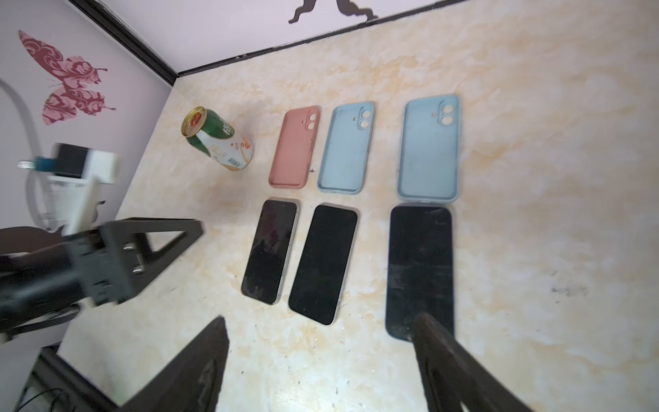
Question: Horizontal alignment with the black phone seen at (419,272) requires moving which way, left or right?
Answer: right

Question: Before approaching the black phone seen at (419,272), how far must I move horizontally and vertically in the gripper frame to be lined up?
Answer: right 4.5 inches, down 4.2 inches

